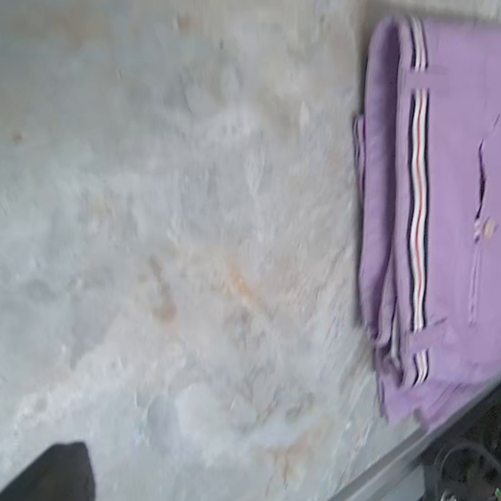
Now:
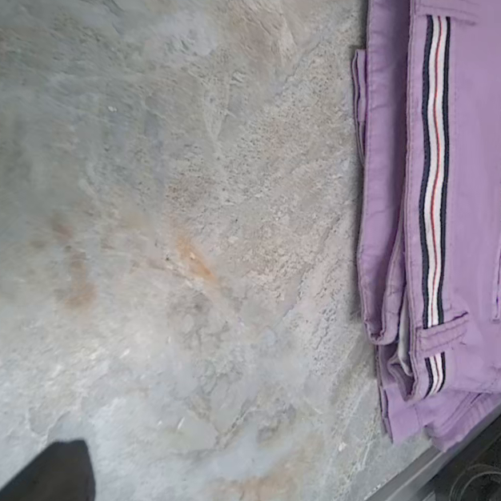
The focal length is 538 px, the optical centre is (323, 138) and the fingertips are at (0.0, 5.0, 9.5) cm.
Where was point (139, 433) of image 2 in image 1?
[205, 410]
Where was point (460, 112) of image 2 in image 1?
[438, 162]
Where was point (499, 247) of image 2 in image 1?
[473, 265]
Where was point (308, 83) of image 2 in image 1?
[321, 146]
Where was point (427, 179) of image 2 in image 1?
[413, 216]
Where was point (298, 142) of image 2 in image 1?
[314, 191]
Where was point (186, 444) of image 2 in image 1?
[236, 419]
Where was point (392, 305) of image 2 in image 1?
[386, 314]
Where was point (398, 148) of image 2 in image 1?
[389, 193]
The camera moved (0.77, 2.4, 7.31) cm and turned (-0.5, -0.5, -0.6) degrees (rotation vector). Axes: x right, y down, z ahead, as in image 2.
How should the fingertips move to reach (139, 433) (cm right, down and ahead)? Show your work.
Same point in image 1: (205, 410)
Lens distortion: small
Corrected for the turn = (205, 410) rotated by (0.5, 0.5, 0.6) degrees = (208, 402)
Shift in x = 208 - 139 = 69 px
Pixels from centre = 208 - 323 = -115 px
Depth = (focal length × move right - pixels from centre × move ahead) / shift = (538 × 0.77 - (-115) × 7.31) / 69 = (414.26 - (-840.65)) / 69 = 1254.91 / 69 = 18.2 cm
Right of the camera ≈ -6.2 cm
Down from the camera ≈ 9.3 cm
From the fingertips = (right, down, depth) - fingertips = (-6.2, 9.3, 18.2) - (0.0, 5.0, 9.5) = (-6.2, 4.3, 8.7) cm
Between the fingers? no
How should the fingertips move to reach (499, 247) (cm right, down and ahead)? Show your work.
Same point in image 1: (473, 265)
Lens distortion: small
Corrected for the turn = (473, 265) rotated by (0.5, 0.5, 0.6) degrees = (476, 262)
Shift in x = 476 - 499 = -23 px
Pixels from centre = 476 - 323 = 153 px
Depth = (focal length × move right - pixels from centre × move ahead) / shift = (538 × 0.77 - 153 × 7.31) / (-23) = (414.26 - 1118.43) / (-23) = -704.17 / (-23) = 30.6 cm
Right of the camera ≈ 10.1 cm
Down from the camera ≈ 5.8 cm
From the fingertips = (right, down, depth) - fingertips = (10.1, 5.8, 30.6) - (0.0, 5.0, 9.5) = (10.1, 0.8, 21.1) cm
Between the fingers? no
